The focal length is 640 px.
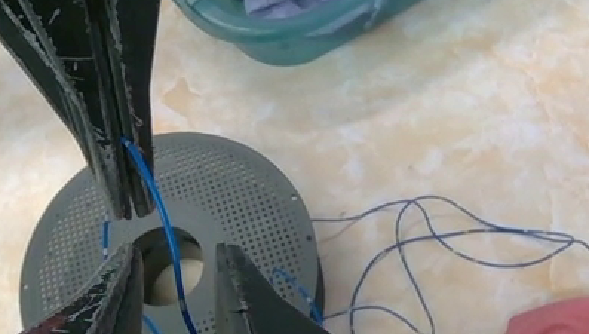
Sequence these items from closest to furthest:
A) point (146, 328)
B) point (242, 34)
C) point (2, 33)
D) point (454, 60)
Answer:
point (2, 33) < point (146, 328) < point (242, 34) < point (454, 60)

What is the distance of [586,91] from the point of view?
0.52 meters

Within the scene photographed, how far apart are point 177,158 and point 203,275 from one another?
0.292 feet

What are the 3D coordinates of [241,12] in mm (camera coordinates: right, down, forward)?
(-50, -139, 579)

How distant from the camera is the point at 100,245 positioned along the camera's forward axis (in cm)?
42.0

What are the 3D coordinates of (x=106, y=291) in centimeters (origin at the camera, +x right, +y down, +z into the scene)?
(-3.3, 2.2, 10.8)

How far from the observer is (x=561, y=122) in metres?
0.51

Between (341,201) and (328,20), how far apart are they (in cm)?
13.4

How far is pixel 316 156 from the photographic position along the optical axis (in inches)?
20.16

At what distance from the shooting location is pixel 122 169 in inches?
6.83

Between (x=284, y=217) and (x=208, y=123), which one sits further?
(x=208, y=123)

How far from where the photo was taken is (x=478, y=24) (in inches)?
21.87

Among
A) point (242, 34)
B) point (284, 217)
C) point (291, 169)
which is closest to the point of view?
point (284, 217)

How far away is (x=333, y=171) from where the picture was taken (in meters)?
0.51

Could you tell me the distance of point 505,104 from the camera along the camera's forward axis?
0.52 meters

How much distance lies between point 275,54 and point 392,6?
105 mm

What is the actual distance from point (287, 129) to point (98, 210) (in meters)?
0.17

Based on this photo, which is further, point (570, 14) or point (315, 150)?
point (570, 14)

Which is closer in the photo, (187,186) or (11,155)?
(187,186)

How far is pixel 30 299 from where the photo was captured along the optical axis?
1.333 ft

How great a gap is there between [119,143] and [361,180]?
0.34 metres

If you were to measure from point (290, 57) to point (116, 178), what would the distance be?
1.265 ft

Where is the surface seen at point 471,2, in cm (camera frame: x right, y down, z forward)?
(14.6, -13.9, 56.8)
